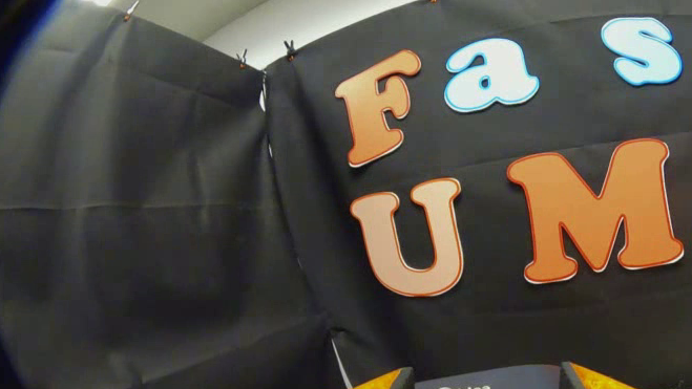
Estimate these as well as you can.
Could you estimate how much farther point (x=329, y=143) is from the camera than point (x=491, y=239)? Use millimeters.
Around 357 mm
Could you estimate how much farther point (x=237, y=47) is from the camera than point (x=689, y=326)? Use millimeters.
Around 1273 mm
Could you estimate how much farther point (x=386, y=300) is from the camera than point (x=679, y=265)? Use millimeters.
Around 497 mm
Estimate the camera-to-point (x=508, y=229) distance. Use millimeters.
Around 695 mm
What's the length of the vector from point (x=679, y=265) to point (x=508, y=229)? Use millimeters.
Around 421 mm
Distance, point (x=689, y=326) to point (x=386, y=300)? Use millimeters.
Around 814 mm
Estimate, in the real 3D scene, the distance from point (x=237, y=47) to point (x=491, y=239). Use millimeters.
Around 1717 mm
